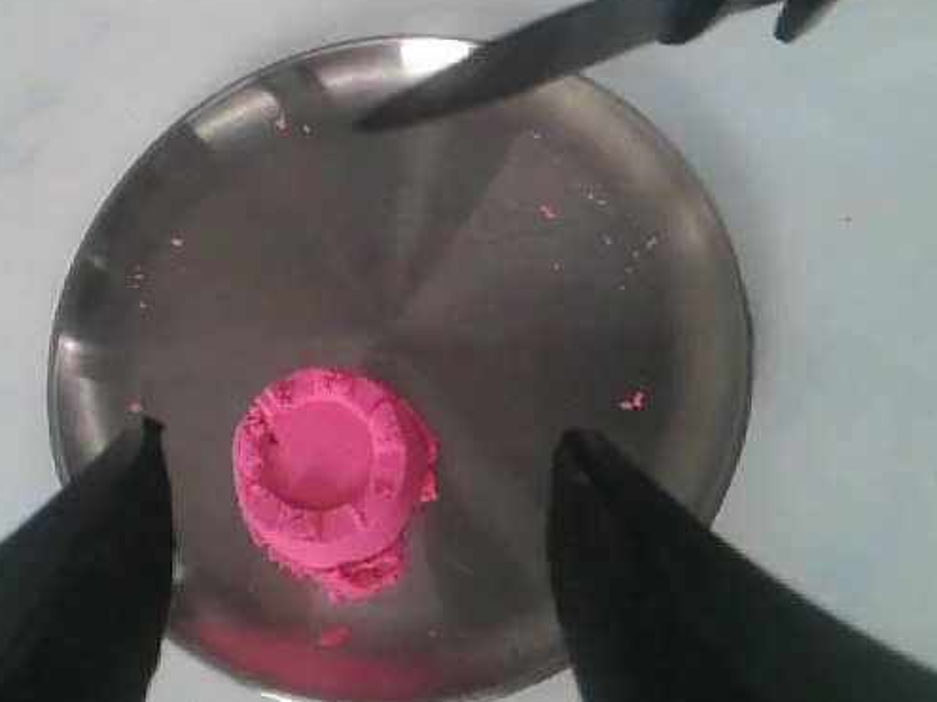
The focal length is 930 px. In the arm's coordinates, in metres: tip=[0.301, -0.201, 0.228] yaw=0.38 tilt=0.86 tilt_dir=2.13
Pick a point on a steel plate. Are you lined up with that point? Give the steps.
Steel plate: pixel (504, 309)
Going straight down, the gripper lands at: (484, 645)
Error right in the image ≈ 0.016 m
Error up in the image ≈ 0.118 m
Image right, in the arm's axes = (cos(yaw), sin(yaw)) = (cos(0.38), sin(0.38)) = (0.929, 0.371)
Image up, in the arm's axes = (-sin(yaw), cos(yaw)) = (-0.371, 0.929)
Move = error right · image right + error up · image up = 0.016 · (0.929, 0.371) + 0.118 · (-0.371, 0.929) = (-0.029, 0.116) m
Target = tip + move = (0.301, -0.201) + (-0.029, 0.116) = (0.272, -0.085) m
Distance to move = √((-0.029)² + 0.116²) = 0.120 m
Lined up (within 0.02 m)? 0.120 ≥ 0.02, so no
